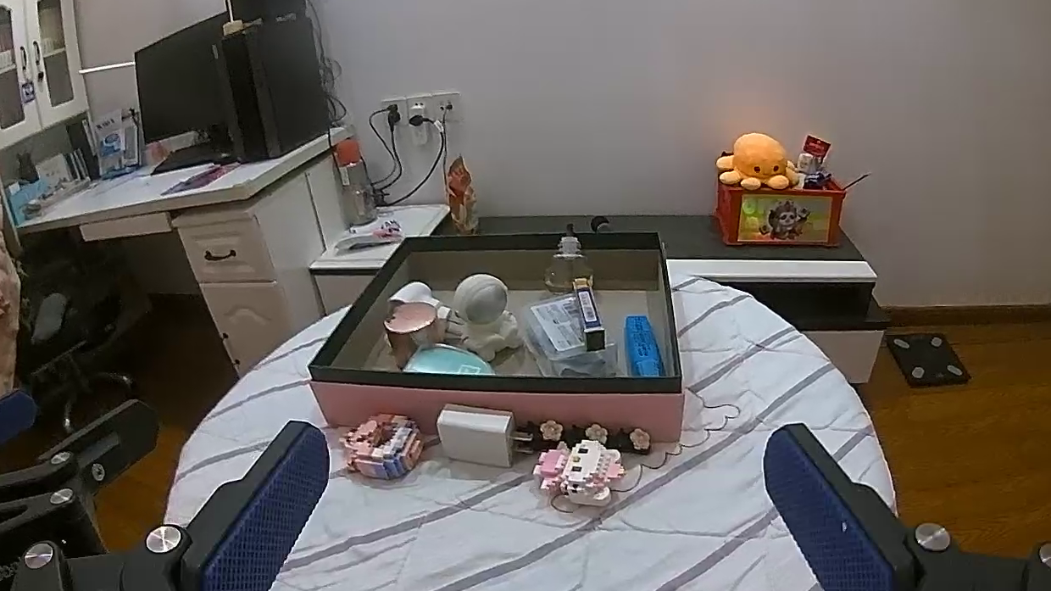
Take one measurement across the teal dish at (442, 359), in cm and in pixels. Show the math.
True size ≈ 5.9 cm
Edge pixels: (411, 357), (485, 361)
Size in pixels = √((485 − 411)² + (361 − 357)²) = 74 px
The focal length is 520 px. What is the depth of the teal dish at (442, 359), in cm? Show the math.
Distance from the camera = focal length × true size / size in pixels = 520 × 5.9 / 74 = 41.5 cm
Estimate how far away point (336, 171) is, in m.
1.448
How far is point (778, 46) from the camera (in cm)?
123.0
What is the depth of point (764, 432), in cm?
35.0
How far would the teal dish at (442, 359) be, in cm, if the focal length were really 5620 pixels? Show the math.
Distance from the camera = focal length × true size / size in pixels = 5620 × 5.9 / 74 = 448.1 cm
